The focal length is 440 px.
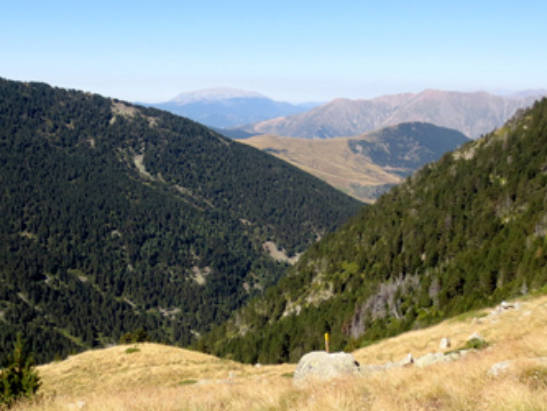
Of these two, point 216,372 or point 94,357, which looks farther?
point 94,357

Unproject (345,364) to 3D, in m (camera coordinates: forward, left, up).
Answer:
(16.34, -2.31, -5.64)

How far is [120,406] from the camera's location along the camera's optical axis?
27.2 feet

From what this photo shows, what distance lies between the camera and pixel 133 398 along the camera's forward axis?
9651mm

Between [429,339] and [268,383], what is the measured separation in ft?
60.7

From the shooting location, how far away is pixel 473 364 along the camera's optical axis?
35.5 ft

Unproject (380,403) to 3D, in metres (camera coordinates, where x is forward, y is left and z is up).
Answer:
(7.66, -1.62, -3.26)

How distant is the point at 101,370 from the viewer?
35.7 metres

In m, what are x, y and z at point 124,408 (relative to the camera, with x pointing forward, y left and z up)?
(8.13, 2.95, -3.93)

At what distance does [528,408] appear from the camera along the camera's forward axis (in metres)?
6.58

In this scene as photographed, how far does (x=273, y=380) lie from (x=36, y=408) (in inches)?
242

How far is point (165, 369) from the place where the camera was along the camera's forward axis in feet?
104

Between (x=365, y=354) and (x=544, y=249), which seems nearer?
(x=365, y=354)

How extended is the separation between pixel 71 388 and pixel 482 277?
2949 inches

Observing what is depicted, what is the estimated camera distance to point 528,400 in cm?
676

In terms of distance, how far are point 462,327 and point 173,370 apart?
1869 cm

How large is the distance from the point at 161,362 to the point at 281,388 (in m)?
29.3

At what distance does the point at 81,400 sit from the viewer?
10958mm

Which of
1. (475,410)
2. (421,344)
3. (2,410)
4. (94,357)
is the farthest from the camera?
(94,357)

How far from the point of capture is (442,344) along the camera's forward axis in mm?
22749

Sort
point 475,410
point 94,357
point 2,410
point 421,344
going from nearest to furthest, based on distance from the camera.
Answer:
point 475,410 → point 2,410 → point 421,344 → point 94,357

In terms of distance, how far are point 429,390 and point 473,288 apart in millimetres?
82527
